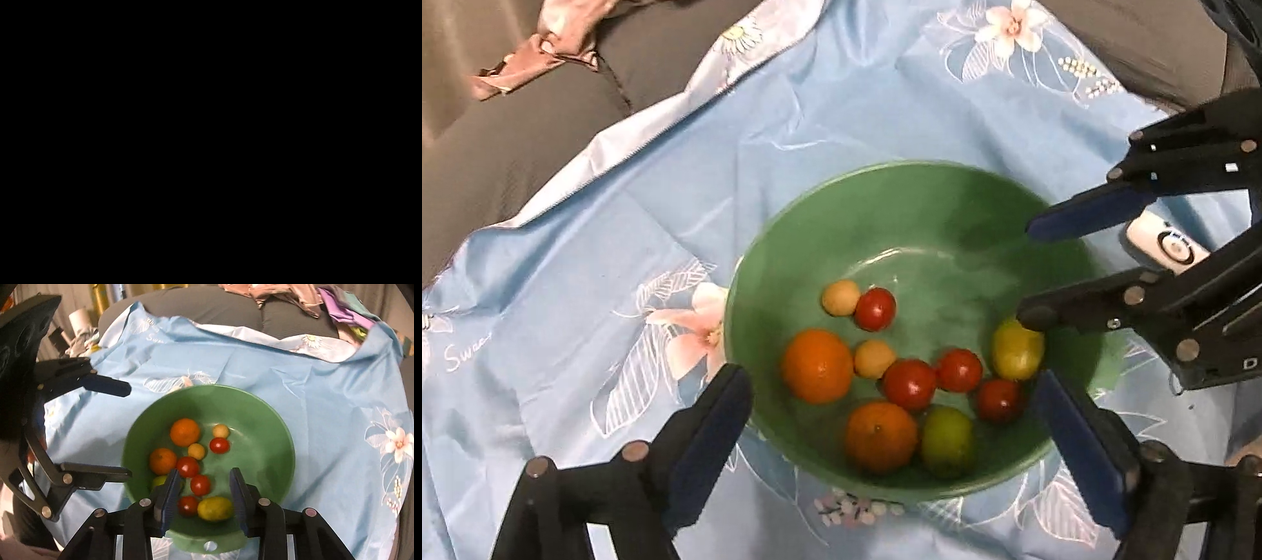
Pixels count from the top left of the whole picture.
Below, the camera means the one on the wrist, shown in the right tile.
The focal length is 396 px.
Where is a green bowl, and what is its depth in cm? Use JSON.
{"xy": [963, 241], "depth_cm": 29.4}
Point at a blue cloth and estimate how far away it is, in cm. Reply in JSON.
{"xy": [835, 111], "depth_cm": 46.0}
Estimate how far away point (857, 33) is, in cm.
53.5
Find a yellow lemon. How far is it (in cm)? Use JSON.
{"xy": [1018, 349], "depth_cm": 22.8}
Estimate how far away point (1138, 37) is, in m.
0.486
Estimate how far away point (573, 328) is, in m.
0.276
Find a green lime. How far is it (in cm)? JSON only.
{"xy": [947, 441], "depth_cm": 19.8}
